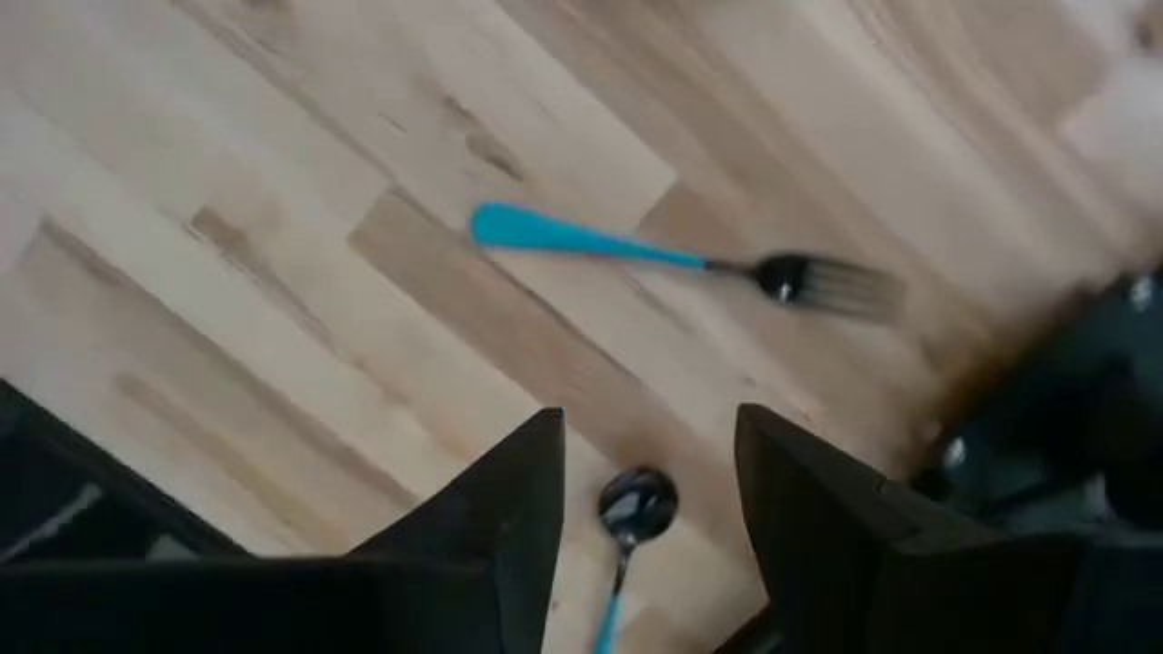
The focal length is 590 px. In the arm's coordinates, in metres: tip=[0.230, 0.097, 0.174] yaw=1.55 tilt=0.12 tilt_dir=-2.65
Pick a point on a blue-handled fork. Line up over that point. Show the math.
Blue-handled fork: at (673, 255)
Spot straight below the gripper: (639, 272)
Error right in the image: about 0.016 m
Error up in the image: about 0.009 m
Image right, in the arm's axes = (cos(yaw), sin(yaw)) = (cos(1.55), sin(1.55)) = (0.021, 1.000)
Image up, in the arm's axes = (-sin(yaw), cos(yaw)) = (-1.000, 0.021)
Move = error right * image right + error up * image up = 0.016 * (0.021, 1.000) + 0.009 * (-1.000, 0.021) = (-0.009, 0.016) m
New position = tip + move = (0.230, 0.097) + (-0.009, 0.016) = (0.221, 0.113) m
Length of the move = sqrt((-0.009)^2 + 0.016^2) = 0.018 m
Already lined up (within 0.02 m)? 0.018 < 0.02, so yes
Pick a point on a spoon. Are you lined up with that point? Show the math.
Spoon: at (629, 505)
Spot straight below the gripper: (639, 272)
Error right in the image: about -0.002 m
Error up in the image: about -0.125 m
Image right, in the arm's axes = (cos(yaw), sin(yaw)) = (cos(1.55), sin(1.55)) = (0.021, 1.000)
Image up, in the arm's axes = (-sin(yaw), cos(yaw)) = (-1.000, 0.021)
Move = error right * image right + error up * image up = -0.002 * (0.021, 1.000) + (-0.125) * (-1.000, 0.021) = (0.125, -0.005) m
New position = tip + move = (0.230, 0.097) + (0.125, -0.005) = (0.355, 0.092) m
Length of the move = sqrt(0.125^2 + (-0.005)^2) = 0.125 m
Lined up (within 0.02 m)? 0.125 >= 0.02, so no
